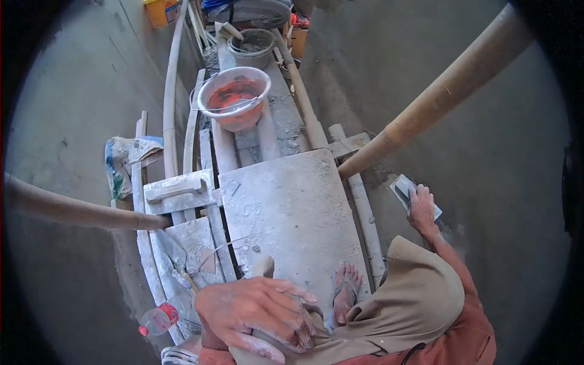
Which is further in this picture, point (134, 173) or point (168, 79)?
point (168, 79)

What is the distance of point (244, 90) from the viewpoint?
2.109ft

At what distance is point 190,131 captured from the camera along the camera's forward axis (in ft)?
2.553

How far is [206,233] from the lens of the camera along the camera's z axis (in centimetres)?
66.0

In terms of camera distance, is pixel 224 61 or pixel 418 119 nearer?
pixel 418 119

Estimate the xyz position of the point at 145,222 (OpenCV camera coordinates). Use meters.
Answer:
(-0.516, 0.122, 0.514)

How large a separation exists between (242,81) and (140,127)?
2.080 feet

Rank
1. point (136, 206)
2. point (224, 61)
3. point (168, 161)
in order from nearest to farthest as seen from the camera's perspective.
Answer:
point (136, 206), point (168, 161), point (224, 61)

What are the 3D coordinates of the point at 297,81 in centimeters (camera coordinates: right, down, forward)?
(3.4, -54.6, 84.3)

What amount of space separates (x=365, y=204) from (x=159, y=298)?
1012mm

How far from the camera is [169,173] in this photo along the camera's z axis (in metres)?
0.723

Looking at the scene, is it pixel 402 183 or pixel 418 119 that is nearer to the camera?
pixel 418 119

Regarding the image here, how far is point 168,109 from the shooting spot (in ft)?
2.500

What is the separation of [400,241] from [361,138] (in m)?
0.590

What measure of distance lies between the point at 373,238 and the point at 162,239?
2.946ft

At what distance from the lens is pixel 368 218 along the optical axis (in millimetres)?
756

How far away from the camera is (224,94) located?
0.619m

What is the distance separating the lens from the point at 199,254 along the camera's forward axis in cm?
63.8

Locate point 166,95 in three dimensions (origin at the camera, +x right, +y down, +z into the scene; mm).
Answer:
(-676, -507, 766)

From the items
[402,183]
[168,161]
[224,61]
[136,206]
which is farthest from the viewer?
[224,61]

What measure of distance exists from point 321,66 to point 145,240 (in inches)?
55.16

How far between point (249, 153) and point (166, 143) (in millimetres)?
428

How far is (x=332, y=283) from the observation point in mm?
563
